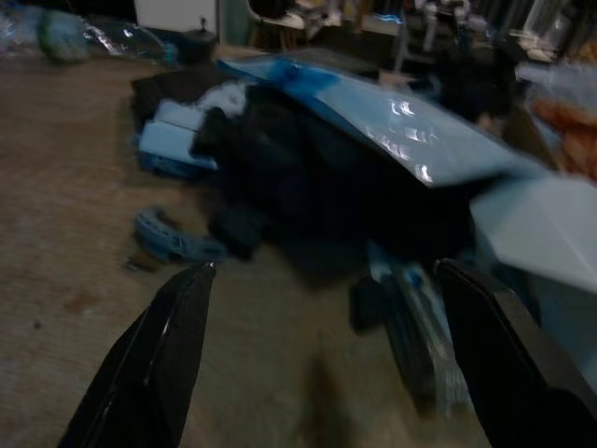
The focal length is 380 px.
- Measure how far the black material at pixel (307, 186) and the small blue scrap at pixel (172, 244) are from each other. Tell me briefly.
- roughly 8.3 centimetres
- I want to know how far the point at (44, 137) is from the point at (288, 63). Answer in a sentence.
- That's roughly 21.9 centimetres.
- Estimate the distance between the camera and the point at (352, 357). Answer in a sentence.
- The camera is 17.4 centimetres from the point at (352, 357).
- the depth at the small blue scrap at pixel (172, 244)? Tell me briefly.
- Somewhere near 21.5 centimetres.
